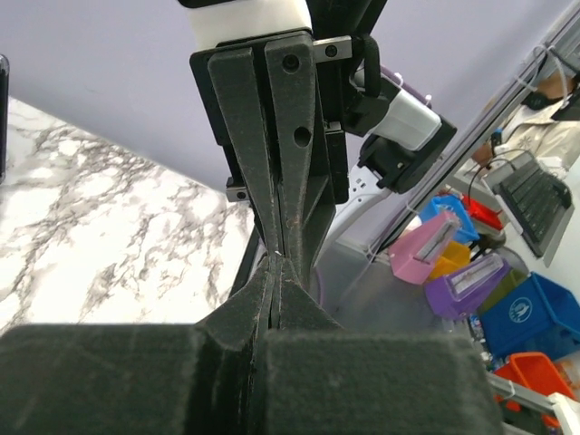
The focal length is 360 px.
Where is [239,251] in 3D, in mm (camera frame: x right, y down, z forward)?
(-114, 64, 768)

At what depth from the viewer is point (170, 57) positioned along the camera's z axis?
2.419 feet

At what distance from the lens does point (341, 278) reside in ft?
2.788

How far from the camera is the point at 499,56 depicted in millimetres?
643

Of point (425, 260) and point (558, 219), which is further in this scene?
point (425, 260)

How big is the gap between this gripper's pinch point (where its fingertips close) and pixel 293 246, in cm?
1.9

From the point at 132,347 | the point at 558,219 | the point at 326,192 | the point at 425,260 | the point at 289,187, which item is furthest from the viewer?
the point at 425,260

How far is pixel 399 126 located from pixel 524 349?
2234 millimetres

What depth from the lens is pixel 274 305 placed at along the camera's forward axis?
0.094 m

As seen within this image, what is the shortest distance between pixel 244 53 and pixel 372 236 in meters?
0.826

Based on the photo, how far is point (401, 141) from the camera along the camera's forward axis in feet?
1.448

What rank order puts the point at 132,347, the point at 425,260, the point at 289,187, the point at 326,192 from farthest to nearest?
the point at 425,260
the point at 326,192
the point at 289,187
the point at 132,347

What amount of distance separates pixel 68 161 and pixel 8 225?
0.196 meters

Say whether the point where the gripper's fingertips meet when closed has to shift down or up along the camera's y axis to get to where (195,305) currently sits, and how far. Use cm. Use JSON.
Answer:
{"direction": "down", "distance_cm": 13.1}

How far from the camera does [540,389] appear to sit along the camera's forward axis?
1657mm

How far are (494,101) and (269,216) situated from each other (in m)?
0.693

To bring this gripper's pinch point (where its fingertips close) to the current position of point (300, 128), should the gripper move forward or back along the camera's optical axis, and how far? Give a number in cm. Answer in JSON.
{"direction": "forward", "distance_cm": 2.0}

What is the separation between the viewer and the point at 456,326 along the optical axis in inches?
35.88

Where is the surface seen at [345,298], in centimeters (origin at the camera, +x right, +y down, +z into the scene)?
(12.1, 17.5, 80.9)

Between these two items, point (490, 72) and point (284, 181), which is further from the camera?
point (490, 72)

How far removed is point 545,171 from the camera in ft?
2.839

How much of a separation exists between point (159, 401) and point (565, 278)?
2.931 metres

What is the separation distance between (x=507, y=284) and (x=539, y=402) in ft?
6.019

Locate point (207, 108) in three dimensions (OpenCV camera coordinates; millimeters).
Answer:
(-45, -59, 185)

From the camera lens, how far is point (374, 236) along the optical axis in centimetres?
94.0

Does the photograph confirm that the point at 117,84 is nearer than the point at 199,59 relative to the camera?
No

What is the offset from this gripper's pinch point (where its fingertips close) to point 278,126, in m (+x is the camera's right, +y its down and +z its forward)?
(0.000, -0.064, 0.019)
